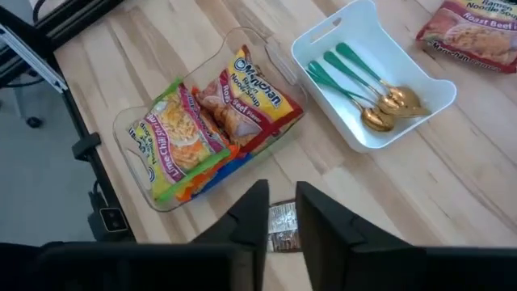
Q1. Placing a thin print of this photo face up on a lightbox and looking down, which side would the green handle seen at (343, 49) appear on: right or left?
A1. right

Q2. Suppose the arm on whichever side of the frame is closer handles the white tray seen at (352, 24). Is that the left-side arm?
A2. no

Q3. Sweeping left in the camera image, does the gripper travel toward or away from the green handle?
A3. away from

